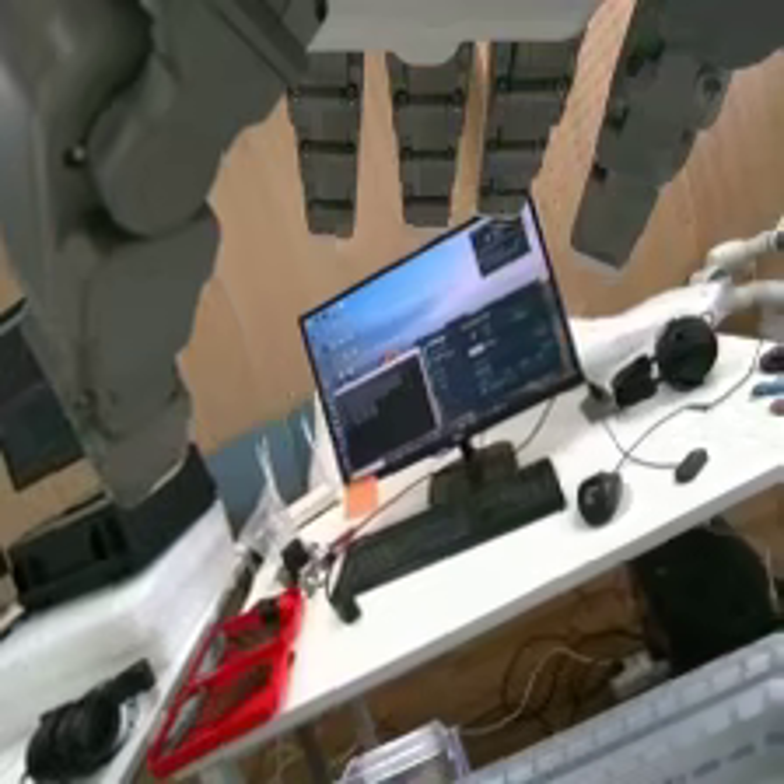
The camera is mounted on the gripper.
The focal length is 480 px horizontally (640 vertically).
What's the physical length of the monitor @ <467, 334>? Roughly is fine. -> 53 cm
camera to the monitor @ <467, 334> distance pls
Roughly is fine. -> 102 cm
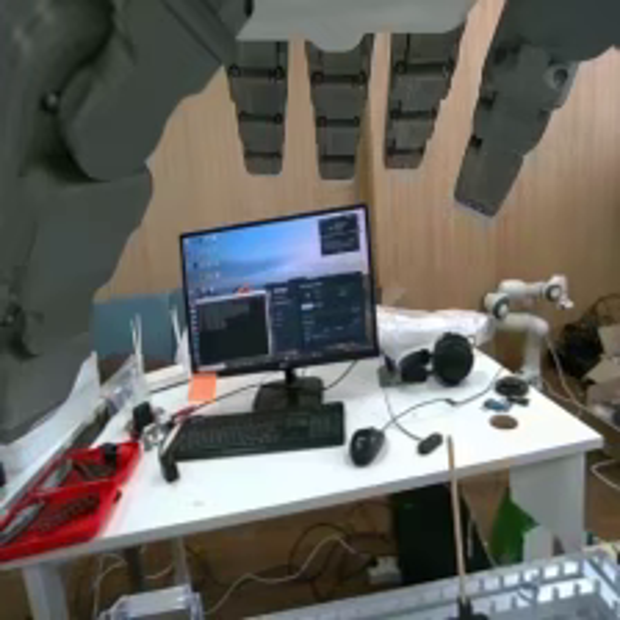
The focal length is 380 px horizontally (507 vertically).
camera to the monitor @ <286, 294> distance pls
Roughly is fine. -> 107 cm
